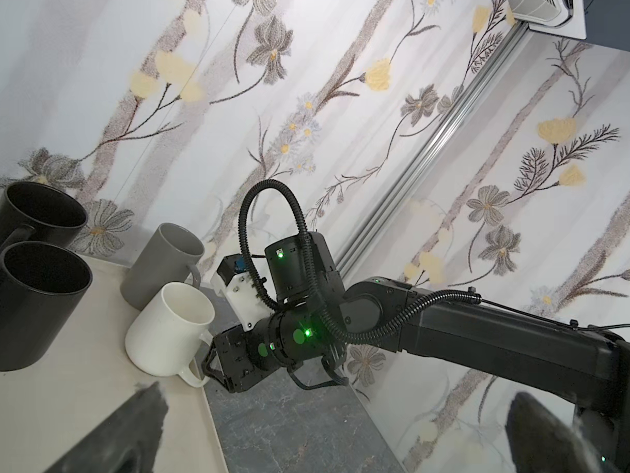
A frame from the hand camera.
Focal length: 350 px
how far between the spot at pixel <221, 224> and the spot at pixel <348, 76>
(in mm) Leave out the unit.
403
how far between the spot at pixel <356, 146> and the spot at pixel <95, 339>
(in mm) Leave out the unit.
622
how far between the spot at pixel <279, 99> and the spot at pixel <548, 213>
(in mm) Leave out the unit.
619
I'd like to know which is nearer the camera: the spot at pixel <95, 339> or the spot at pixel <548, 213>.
spot at pixel <95, 339>
